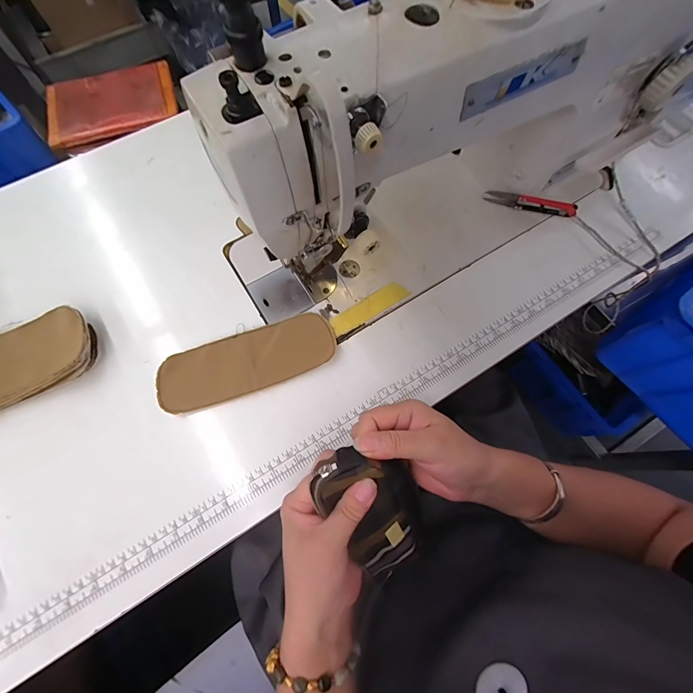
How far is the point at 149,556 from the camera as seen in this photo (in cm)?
31.1

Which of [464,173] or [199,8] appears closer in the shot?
[464,173]

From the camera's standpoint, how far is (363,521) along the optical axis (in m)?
0.270

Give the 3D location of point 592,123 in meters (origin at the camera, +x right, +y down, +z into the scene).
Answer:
(0.257, -0.233, 0.356)

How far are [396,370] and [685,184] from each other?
545 mm

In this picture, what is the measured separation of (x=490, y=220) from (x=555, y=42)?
0.692 ft

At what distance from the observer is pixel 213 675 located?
0.560 m

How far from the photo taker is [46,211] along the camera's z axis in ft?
1.433

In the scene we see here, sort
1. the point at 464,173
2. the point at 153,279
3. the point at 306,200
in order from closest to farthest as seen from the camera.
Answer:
the point at 306,200 < the point at 153,279 < the point at 464,173

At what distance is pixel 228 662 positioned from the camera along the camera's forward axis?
56.9cm

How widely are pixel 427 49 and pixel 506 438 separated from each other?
46.5 centimetres

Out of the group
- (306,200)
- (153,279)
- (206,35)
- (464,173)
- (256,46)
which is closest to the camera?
(256,46)

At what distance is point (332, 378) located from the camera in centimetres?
36.4

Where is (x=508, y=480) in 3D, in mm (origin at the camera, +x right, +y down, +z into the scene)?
(133, 111, 281)

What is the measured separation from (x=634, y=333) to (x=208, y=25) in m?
1.539

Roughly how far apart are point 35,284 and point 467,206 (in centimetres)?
53.6

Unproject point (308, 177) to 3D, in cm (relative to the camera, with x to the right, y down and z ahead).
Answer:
(-2.5, -11.0, 22.2)

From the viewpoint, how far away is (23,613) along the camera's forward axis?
0.299 metres

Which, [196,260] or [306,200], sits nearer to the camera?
[306,200]

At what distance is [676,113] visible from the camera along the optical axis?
48.0 centimetres

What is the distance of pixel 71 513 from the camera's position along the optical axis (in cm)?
32.3

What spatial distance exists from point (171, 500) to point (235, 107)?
32.8cm

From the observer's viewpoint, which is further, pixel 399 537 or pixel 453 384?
pixel 453 384
